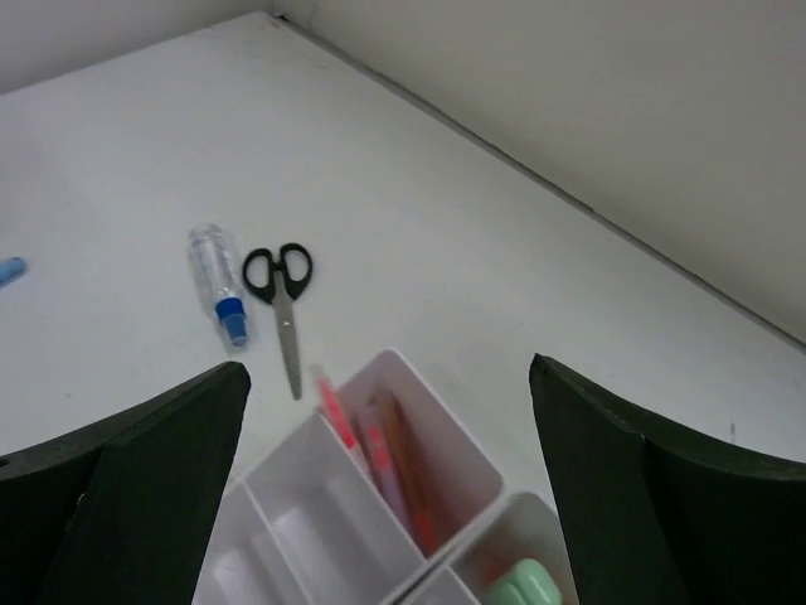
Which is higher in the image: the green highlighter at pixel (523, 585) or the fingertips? In the image, the fingertips appear higher than the green highlighter at pixel (523, 585).
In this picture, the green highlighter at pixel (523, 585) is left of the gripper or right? Right, I think.
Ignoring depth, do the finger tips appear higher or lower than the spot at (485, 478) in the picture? In the picture, the finger tips appear higher than the spot at (485, 478).
